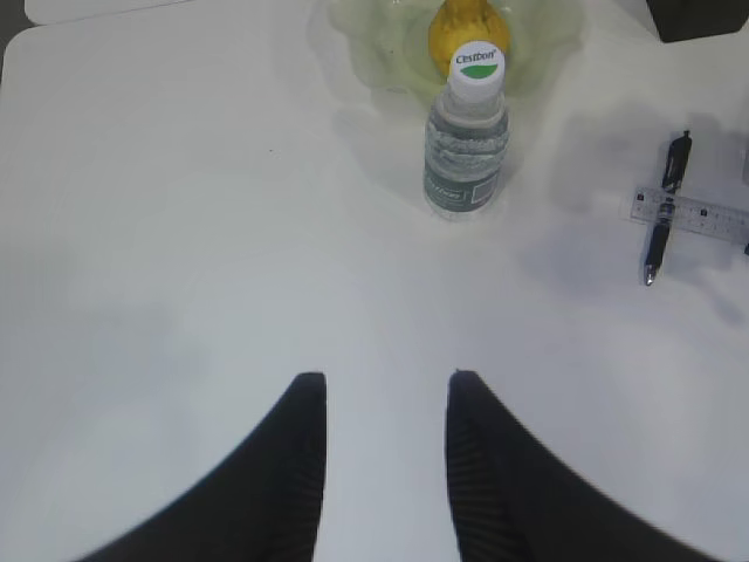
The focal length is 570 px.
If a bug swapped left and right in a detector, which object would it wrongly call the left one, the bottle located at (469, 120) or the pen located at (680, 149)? The pen.
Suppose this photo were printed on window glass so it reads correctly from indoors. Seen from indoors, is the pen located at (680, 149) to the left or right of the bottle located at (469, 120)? Right.
